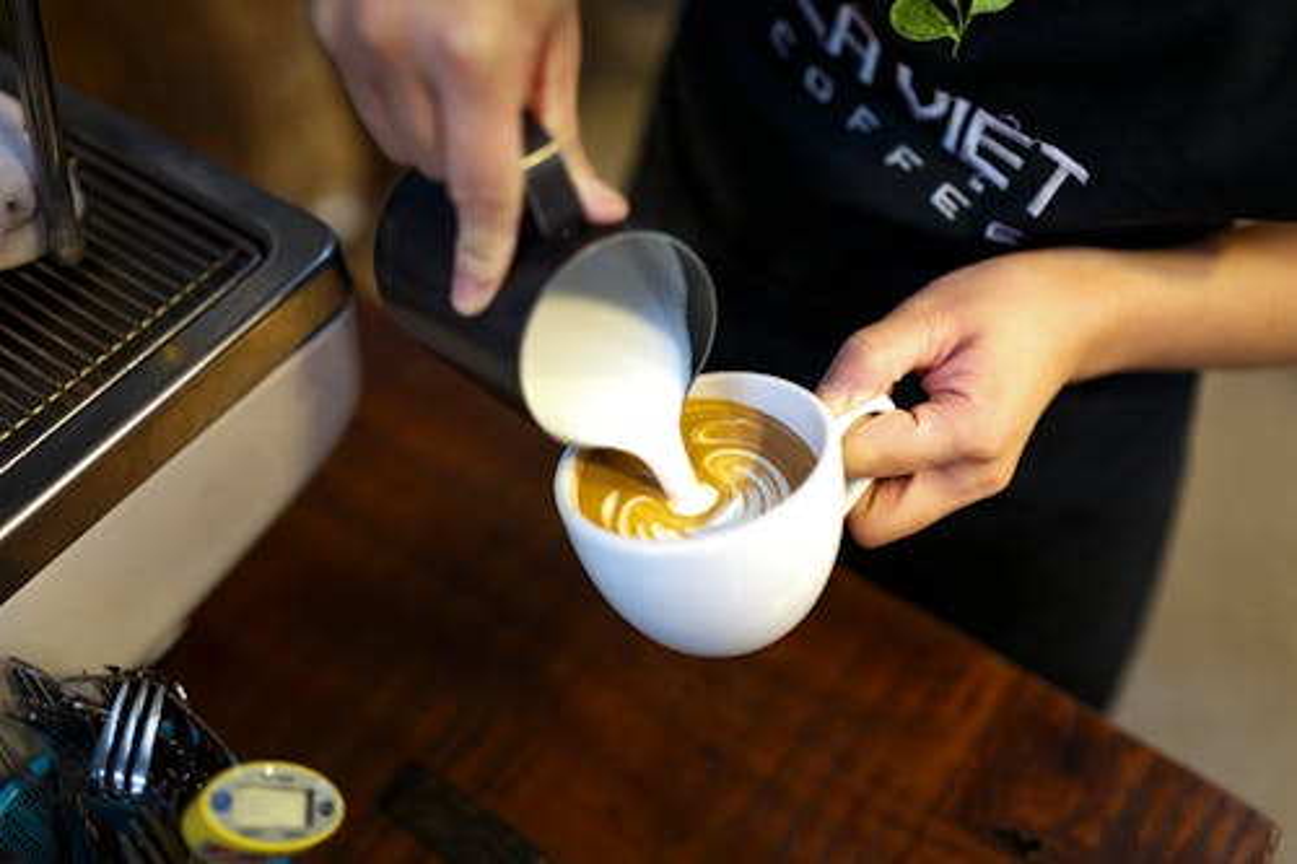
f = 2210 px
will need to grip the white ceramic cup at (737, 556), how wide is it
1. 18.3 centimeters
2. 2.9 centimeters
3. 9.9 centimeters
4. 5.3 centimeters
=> 3. 9.9 centimeters
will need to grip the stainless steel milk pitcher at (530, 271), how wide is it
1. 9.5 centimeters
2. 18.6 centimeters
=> 1. 9.5 centimeters
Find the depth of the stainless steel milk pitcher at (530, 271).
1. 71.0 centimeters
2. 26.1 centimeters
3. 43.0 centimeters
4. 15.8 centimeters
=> 1. 71.0 centimeters
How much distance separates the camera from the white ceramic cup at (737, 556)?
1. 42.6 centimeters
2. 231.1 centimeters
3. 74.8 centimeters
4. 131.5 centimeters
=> 3. 74.8 centimeters
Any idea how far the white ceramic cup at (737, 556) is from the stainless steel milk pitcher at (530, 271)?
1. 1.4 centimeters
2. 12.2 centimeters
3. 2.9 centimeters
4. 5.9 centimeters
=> 2. 12.2 centimeters
